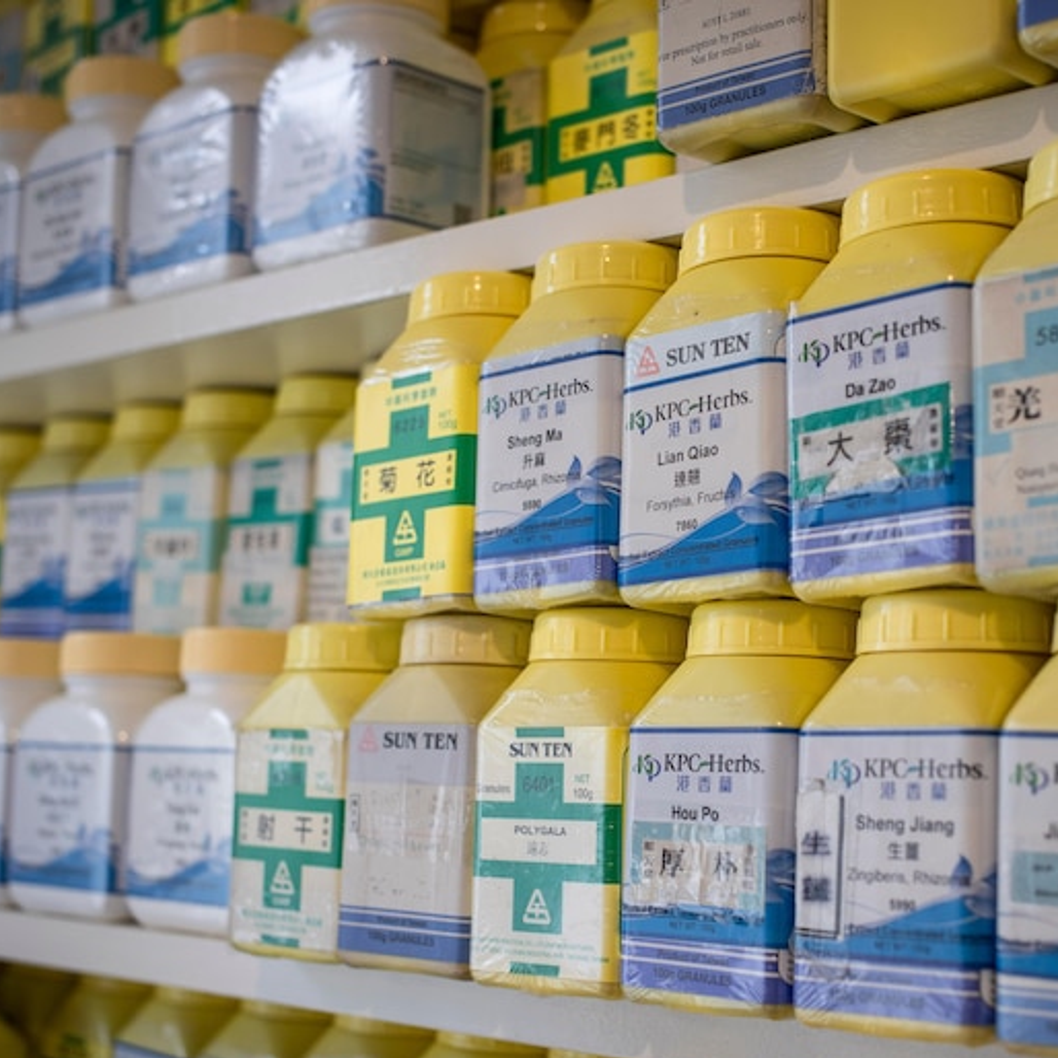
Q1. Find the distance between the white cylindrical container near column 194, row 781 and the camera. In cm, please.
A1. Maybe 86.4 centimeters.

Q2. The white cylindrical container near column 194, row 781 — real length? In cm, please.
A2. Roughly 10.4 centimeters at its longest.

